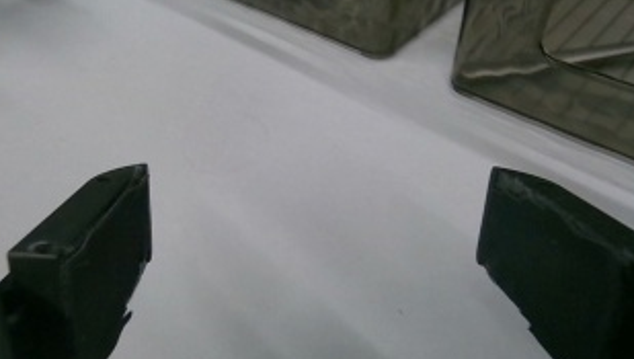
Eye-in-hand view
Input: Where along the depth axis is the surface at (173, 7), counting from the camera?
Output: Estimated at 289 mm.
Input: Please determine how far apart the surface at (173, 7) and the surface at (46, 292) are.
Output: approx 272 mm
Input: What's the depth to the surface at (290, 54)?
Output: Approximately 242 mm.
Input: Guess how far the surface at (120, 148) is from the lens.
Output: That's 198 mm.
